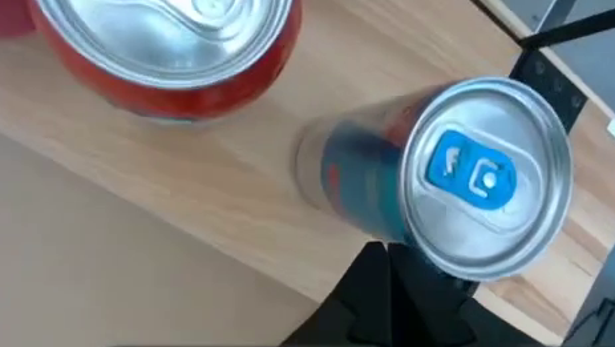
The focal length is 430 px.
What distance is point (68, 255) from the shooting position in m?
0.230

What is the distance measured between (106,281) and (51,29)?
172mm

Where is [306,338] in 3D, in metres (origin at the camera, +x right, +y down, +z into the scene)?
(0.000, 0.023, 0.060)

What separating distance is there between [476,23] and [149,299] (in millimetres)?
245

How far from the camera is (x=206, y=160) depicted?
222 mm

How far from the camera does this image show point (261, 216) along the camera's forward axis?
23.0cm

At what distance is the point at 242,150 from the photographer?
0.741 ft

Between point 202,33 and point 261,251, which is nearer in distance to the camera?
point 202,33

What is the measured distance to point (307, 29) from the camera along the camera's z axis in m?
0.230

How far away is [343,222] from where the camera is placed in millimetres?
240

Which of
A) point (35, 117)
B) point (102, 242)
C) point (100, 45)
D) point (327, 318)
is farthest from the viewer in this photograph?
point (102, 242)

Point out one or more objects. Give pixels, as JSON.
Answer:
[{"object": "slim blue can", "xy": [480, 193]}]

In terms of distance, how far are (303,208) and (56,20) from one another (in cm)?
15.8

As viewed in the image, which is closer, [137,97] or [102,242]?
[137,97]

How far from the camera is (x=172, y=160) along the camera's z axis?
21.7cm

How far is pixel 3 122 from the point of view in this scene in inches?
7.85

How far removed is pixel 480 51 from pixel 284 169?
5.43 inches

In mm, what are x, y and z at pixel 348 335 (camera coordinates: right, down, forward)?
(6, 23, 61)
